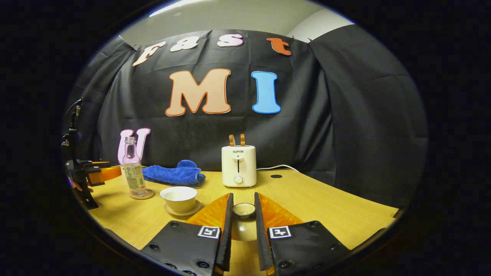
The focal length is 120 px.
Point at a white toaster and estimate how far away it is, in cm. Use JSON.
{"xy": [239, 171], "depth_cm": 42.0}
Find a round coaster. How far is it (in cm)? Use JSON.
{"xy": [150, 193], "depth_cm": 27.9}
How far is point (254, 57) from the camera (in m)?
0.670
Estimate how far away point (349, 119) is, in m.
0.494
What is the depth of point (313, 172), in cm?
67.1
